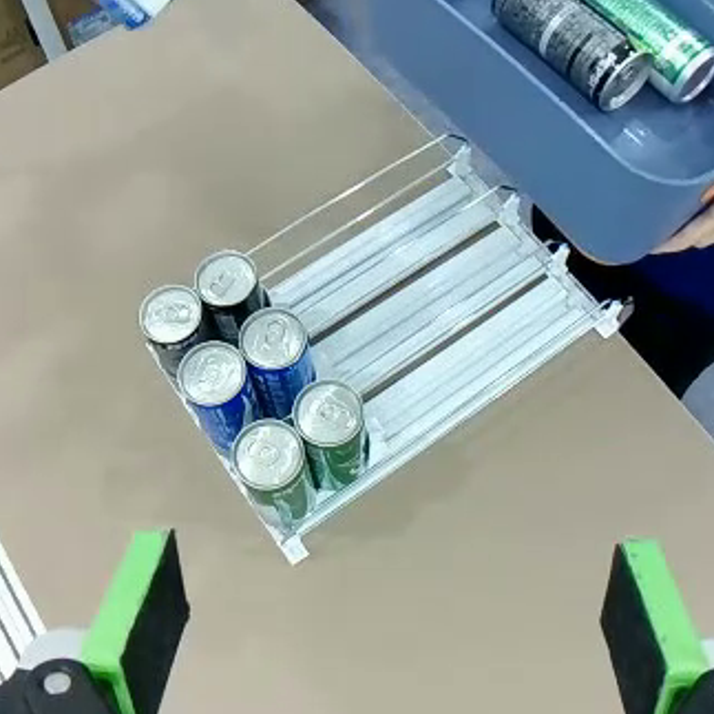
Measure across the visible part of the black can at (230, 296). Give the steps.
Physical size ~ 4.6 cm
Edges: (206, 307), (259, 284)
Size in pixels = sqrt((259 - 206)**2 + (307 - 284)**2) = 58 px
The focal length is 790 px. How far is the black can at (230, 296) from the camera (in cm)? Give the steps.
Distance = focal length * physical size / size in pixels = 790 * 4.6 / 58 = 62.7 cm
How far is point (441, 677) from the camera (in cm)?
61.5
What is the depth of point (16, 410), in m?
0.715
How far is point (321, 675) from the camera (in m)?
0.616
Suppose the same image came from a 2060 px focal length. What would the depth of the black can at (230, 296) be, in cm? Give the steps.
Distance = focal length * physical size / size in pixels = 2060 * 4.6 / 58 = 163.4 cm
